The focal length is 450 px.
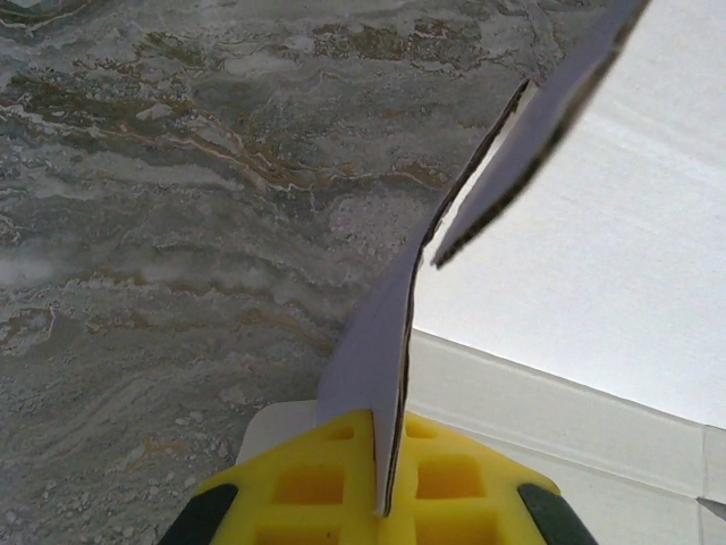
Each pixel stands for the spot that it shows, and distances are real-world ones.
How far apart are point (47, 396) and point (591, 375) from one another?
0.782ft

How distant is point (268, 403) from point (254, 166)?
0.377ft

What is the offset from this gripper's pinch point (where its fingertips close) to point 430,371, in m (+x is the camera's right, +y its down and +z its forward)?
(0.027, 0.010, 0.113)

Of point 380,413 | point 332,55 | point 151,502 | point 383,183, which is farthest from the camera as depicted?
point 332,55

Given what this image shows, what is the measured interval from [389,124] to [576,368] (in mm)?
164

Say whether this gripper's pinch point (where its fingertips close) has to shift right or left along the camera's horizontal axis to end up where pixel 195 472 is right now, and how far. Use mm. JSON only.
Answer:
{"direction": "left", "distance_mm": 68}

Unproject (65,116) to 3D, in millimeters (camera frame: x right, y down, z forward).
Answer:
(-142, -73, 205)

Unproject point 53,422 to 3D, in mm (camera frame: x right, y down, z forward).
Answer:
(-117, 56, 164)

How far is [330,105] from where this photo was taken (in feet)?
0.813

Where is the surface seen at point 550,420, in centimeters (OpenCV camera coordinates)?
(8.9, 7.2, 21.5)

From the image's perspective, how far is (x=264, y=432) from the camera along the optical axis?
181mm

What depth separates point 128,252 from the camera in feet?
0.629

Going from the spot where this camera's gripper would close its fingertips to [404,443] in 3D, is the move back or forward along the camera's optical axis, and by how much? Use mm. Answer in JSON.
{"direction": "back", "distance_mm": 19}

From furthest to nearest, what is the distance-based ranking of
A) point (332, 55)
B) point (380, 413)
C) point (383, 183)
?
point (332, 55)
point (383, 183)
point (380, 413)

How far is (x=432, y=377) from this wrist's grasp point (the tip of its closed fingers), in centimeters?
11.7

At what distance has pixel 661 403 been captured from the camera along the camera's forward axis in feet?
0.745

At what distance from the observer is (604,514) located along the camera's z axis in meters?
0.206

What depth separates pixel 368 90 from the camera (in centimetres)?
25.9

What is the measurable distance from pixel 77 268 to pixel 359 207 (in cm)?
12.9

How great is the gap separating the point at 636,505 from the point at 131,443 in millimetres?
229

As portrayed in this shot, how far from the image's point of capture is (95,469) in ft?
0.532

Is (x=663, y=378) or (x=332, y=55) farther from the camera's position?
(x=332, y=55)

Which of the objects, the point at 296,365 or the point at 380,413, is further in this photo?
the point at 296,365

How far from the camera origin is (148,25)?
0.235m

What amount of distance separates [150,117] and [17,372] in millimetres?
127

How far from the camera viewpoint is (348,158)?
0.784 ft

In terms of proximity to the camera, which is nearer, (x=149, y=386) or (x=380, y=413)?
(x=380, y=413)
